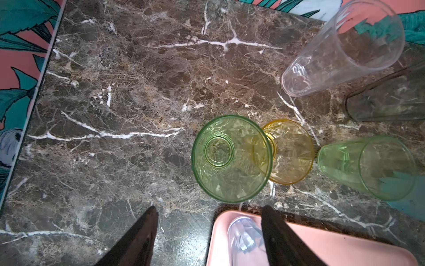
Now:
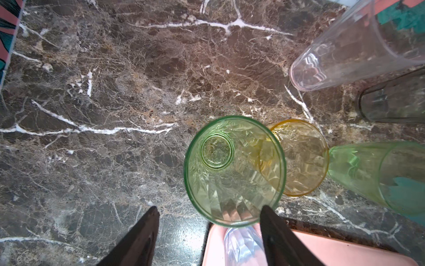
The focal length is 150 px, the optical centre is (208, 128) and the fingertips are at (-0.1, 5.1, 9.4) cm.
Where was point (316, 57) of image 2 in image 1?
[301, 67]
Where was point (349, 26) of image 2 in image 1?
[321, 42]
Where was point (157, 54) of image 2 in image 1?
[165, 69]
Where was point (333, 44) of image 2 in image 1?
[312, 56]
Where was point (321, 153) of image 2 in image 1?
[309, 148]
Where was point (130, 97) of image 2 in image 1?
[143, 106]
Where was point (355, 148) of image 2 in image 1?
[343, 145]
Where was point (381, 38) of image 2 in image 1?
[344, 53]
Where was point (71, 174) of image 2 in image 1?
[92, 174]
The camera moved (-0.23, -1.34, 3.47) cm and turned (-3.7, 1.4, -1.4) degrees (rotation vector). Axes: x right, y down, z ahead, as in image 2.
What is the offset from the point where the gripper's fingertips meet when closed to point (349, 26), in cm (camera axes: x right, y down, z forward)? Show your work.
Match in image 1: (321, 42)
Lens distortion: small
With the camera's turn undone = (321, 42) rotated by (3.7, -1.4, 1.4) degrees = (322, 33)
Shift in x = 322 - 349 = -27 px
Pixels from centre = 322 - 208 = 114 px
Depth = (focal length * move right - pixels from centre * move ahead) / shift = (150 * (-0.23) - 114 * 3.47) / (-27) = (-34.5 - 395.58) / (-27) = -430.08 / (-27) = 15.9 cm
Right of the camera ~ 15.1 cm
Down from the camera ~ -10.1 cm
Offset = (right, down, depth) - fingertips = (15.1, -10.1, 15.9) - (-0.1, 5.1, 9.4) = (15.2, -15.2, 6.5) cm
Between the fingers? no
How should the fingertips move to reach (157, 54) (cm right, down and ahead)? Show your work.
Match in image 1: (165, 69)
Lens distortion: small
With the camera's turn undone = (165, 69) rotated by (3.7, -1.4, 1.4) degrees = (161, 56)
Shift in x = 161 - 157 = 4 px, too small to triangulate
Depth ~ 25.8 cm
Right of the camera ~ -8.7 cm
Down from the camera ~ -11.9 cm
Offset = (right, down, depth) - fingertips = (-8.7, -11.9, 25.8) - (-0.1, 5.1, 9.4) = (-8.6, -17.0, 16.4) cm
Between the fingers? no
